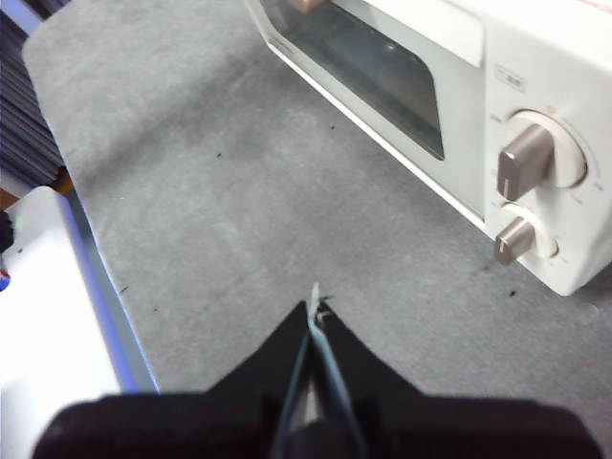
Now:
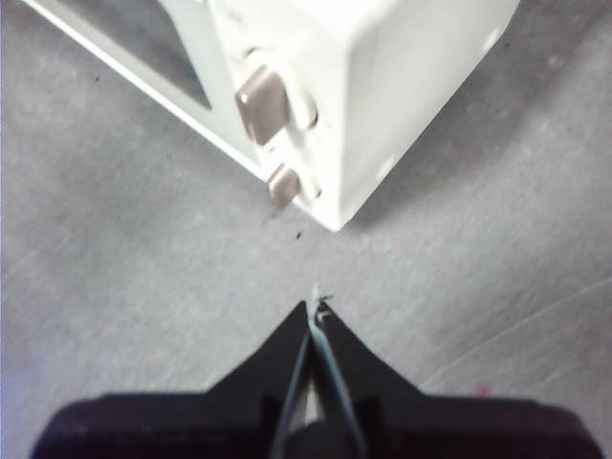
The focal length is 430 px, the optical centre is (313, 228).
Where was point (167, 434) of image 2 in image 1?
on the gripper
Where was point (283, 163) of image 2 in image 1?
[522, 219]
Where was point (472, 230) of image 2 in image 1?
out of view
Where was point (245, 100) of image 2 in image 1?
[513, 158]
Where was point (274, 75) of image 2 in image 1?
[547, 134]
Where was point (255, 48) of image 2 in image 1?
[527, 108]
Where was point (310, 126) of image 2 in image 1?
[571, 186]
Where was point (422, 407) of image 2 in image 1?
on the gripper
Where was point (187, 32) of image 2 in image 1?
[446, 91]
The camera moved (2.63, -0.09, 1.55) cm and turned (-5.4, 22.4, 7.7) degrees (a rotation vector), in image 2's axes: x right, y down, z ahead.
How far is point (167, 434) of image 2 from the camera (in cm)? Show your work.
Same point in image 1: it moves with the camera, so can't triangulate
Depth ≈ 5.2 cm
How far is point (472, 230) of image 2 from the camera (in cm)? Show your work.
Same point in image 1: out of view, so can't triangulate
Depth ≈ 31.2 cm
